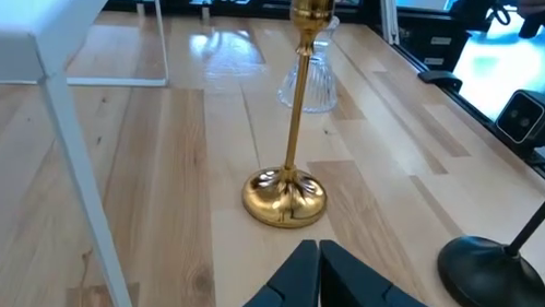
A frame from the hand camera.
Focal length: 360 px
If the end effector travels 6 cm straight along where it's pointed, does it stop short of the black holder at (493, 282)? Return a boolean. -> true
If the end effector travels 8 cm straight along where it's pointed, does it stop short of the gold holder at (283, 193)? Return a boolean. -> true
Does the hand have to go higher or lower in its camera image to point at the black holder at (493, 282)? Use a full sentence. -> In image space, the end effector points at the black holder at (493, 282) after moving down.
My fingers vs the gold holder at (283, 193): how far apart, left to right? Use a full sentence. -> To line the gripper up with the gold holder at (283, 193), it needs to move 1.4 cm to the left.
Side offset from my fingertips to the black holder at (493, 282)? Use a full sentence. -> The left/right gap between the gripper fingers and the black holder at (493, 282) measures 12.4 cm to the right.
